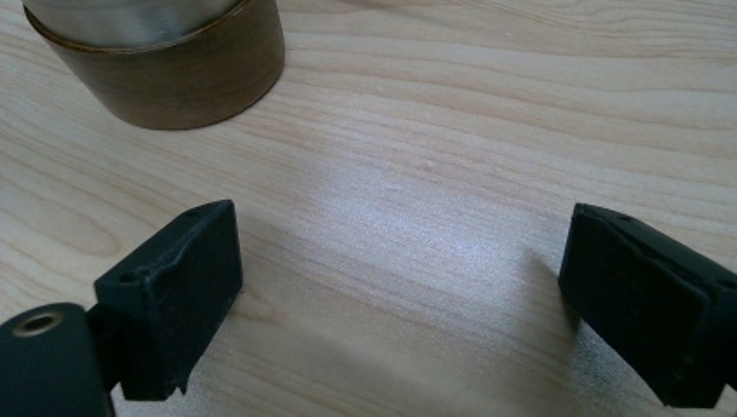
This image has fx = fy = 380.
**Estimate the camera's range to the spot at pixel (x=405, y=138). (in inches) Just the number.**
4.7

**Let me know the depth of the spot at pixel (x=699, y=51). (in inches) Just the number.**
5.5

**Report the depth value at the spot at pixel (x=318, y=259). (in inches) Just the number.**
4.0

